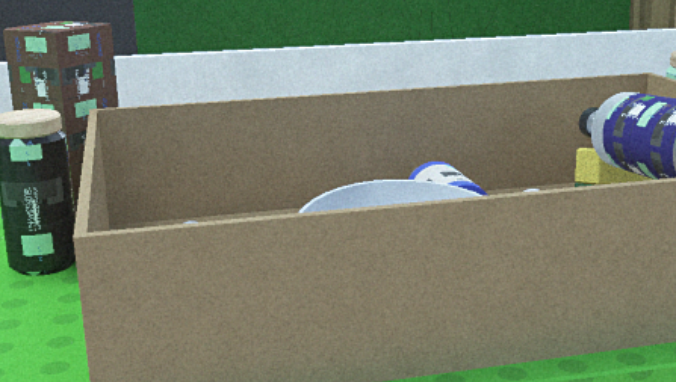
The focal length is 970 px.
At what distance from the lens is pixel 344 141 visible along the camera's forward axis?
100.4 centimetres

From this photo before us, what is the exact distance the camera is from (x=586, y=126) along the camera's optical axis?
3.014 ft

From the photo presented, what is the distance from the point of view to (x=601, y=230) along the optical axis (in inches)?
25.49

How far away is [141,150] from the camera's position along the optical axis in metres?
0.962

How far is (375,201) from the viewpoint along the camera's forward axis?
84.9cm

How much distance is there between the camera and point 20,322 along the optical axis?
75.7cm

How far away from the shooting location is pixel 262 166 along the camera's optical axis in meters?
0.993

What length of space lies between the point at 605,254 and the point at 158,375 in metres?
0.305

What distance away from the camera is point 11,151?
817 mm

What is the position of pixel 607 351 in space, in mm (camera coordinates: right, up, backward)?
(188, -112, -674)

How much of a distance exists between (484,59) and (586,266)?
88.9 centimetres

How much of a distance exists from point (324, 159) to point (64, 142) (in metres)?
0.274

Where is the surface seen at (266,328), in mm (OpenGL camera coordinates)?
(-45, -87, -614)

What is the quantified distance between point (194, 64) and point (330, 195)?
25.77 inches

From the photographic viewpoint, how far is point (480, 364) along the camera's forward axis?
0.655 metres

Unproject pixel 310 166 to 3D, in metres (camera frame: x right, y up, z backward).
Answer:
(-0.028, 0.025, -1.004)
